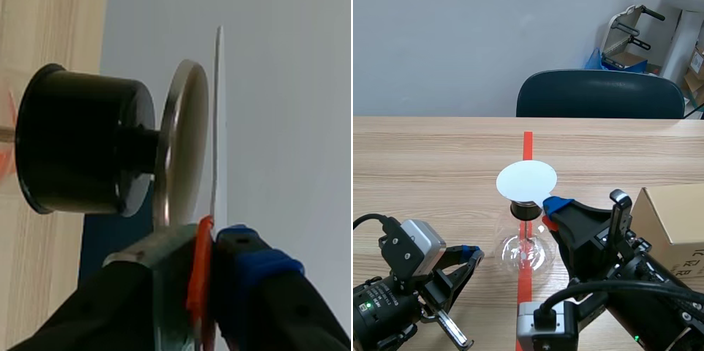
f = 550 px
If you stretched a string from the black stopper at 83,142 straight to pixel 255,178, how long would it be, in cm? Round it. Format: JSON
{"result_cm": 131}

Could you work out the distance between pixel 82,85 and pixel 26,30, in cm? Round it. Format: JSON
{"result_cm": 28}

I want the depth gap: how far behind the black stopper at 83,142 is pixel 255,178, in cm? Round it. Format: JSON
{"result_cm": 129}

